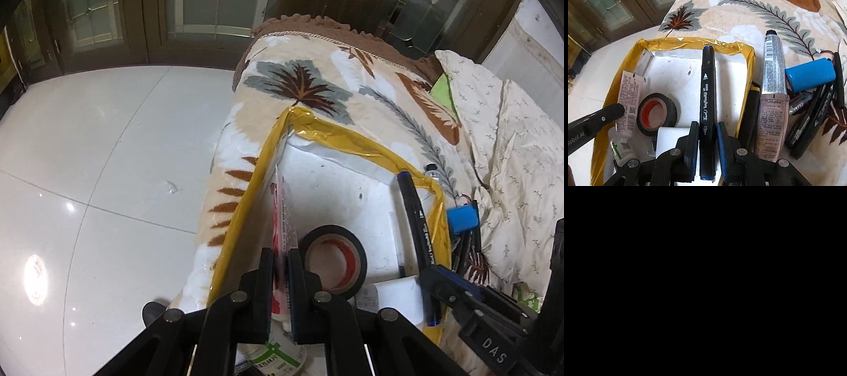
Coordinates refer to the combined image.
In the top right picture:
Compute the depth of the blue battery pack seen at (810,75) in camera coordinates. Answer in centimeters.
The depth is 13.1 cm.
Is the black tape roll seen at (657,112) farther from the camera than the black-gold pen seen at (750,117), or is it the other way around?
The black tape roll sits farther back.
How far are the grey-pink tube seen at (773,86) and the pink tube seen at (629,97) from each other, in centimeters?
Just about 19.7 cm.
